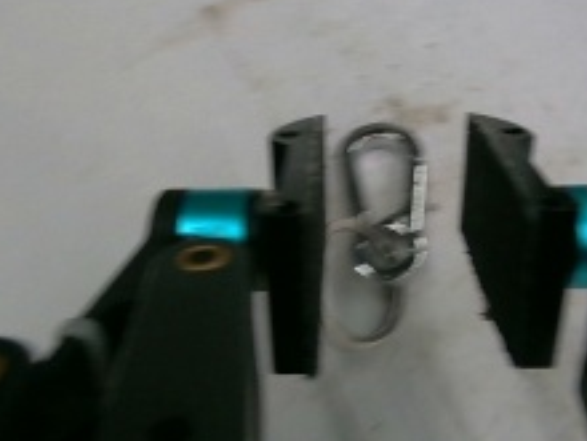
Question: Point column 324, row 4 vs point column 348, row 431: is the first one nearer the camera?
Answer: No.

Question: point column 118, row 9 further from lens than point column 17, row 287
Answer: Yes.

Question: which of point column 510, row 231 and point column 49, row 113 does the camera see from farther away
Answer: Point column 49, row 113.

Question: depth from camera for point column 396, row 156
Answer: 15.8 centimeters.

